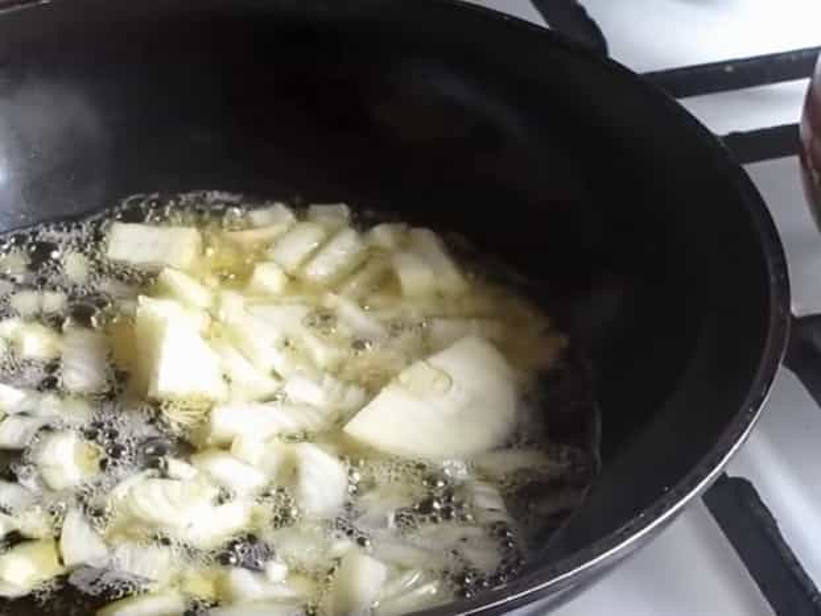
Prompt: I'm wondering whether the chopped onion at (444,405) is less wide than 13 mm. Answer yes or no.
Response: no

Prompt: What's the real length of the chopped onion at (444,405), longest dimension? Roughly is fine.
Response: 43 mm

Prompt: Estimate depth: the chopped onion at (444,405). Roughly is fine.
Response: 541 mm

